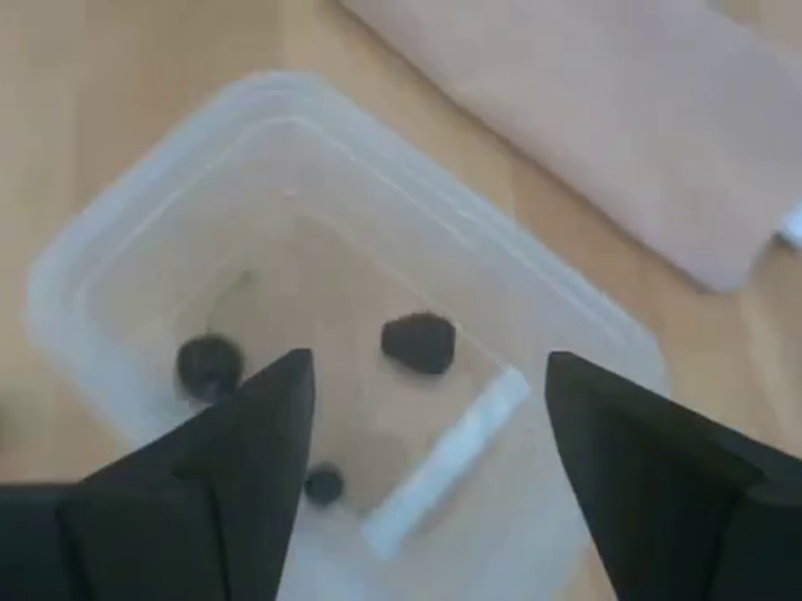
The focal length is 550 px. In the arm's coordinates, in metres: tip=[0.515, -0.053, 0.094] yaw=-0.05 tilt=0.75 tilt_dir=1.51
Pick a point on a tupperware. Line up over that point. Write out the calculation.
Tupperware: pixel (343, 301)
Where the gripper would land: (404, 454)
Offset right in the picture ≈ -0.024 m
Offset up in the picture ≈ 0.058 m
Picture right, in the arm's axes = (cos(yaw), sin(yaw)) = (cos(-0.05), sin(-0.05)) = (0.999, -0.050)
Picture up, in the arm's axes = (-sin(yaw), cos(yaw)) = (0.050, 0.999)
Move = offset right · picture right + offset up · picture up = -0.024 · (0.999, -0.050) + 0.058 · (0.050, 0.999) = (-0.021, 0.059) m
Goal = tip + move = (0.515, -0.053) + (-0.021, 0.059) = (0.494, 0.006) m
Distance to move = √((-0.021)² + 0.059²) = 0.063 m
Lined up before moving (within 0.02 m)? 0.063 ≥ 0.02, so no
